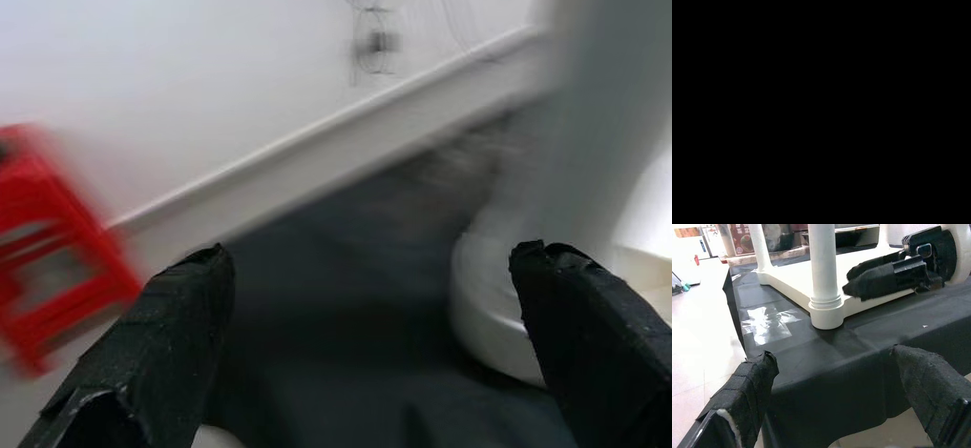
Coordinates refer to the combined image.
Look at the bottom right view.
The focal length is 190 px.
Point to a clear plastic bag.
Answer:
(765,324)

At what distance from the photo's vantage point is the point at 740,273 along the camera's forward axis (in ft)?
2.166

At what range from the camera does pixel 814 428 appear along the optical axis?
19.9 centimetres

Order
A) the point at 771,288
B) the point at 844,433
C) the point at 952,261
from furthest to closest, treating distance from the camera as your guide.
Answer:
the point at 771,288 > the point at 844,433 > the point at 952,261

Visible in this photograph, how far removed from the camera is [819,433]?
20.4 cm

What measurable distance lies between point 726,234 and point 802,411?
3.881 ft

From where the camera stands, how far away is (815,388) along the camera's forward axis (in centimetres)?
18.5

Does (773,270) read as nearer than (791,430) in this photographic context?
No

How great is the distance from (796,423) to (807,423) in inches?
0.49

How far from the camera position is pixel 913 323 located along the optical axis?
0.267 meters

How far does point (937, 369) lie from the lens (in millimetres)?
71

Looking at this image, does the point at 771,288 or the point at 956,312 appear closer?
the point at 956,312

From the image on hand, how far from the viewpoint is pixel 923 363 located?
0.253ft

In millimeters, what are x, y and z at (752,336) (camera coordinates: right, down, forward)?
(-101, 1, 273)

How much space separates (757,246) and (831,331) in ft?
1.034

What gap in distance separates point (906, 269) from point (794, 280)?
0.960ft

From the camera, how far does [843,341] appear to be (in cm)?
24.2

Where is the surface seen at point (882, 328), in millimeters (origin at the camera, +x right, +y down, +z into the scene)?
(83, -10, 262)
